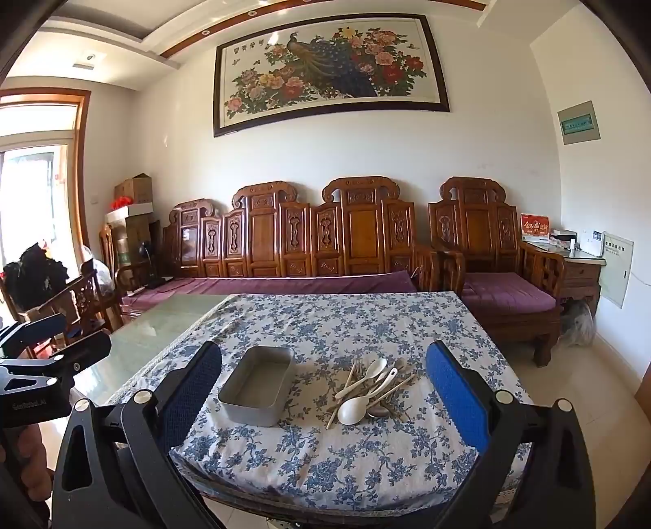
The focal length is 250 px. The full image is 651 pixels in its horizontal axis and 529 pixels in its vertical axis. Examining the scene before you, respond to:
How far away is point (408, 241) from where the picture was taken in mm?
1575

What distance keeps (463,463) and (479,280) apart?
124.6 centimetres

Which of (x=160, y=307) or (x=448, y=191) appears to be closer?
(x=160, y=307)

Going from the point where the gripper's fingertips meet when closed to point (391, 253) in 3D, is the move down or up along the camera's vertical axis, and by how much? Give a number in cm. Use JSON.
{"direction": "up", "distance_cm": 17.6}

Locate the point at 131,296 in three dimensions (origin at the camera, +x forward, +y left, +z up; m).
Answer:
(1.466, 1.440, -0.167)

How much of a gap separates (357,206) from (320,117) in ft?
2.362

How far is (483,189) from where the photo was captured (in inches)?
55.97

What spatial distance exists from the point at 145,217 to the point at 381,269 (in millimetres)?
2092

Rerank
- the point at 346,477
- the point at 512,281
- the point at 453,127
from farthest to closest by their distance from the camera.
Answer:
the point at 453,127
the point at 512,281
the point at 346,477

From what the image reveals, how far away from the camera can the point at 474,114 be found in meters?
1.310

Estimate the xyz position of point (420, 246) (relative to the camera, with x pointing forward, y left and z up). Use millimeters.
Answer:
(1371, -555, 163)

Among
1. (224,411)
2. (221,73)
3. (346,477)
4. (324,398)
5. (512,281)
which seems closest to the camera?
(346,477)

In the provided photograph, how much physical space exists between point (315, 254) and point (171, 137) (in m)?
1.786

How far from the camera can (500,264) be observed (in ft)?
4.685

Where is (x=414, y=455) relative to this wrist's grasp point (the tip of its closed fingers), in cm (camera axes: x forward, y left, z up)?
(18.6, -14.9, -26.3)

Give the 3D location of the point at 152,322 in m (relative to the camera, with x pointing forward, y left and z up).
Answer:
(0.861, 0.719, -0.199)

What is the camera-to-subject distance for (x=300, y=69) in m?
1.424

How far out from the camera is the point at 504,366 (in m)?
0.472

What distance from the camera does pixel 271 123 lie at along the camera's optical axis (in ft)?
5.300

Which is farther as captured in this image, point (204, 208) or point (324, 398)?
point (204, 208)

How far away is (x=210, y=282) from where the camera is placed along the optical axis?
1714mm

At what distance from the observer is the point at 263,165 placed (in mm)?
1718

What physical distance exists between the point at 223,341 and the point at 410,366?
550mm

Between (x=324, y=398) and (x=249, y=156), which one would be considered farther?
(x=249, y=156)

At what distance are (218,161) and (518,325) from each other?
2.315 meters

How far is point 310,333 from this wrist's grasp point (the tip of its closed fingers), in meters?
0.640

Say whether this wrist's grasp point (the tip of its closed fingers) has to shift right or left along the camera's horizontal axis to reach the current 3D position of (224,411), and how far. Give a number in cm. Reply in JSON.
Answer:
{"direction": "left", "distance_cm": 19.7}
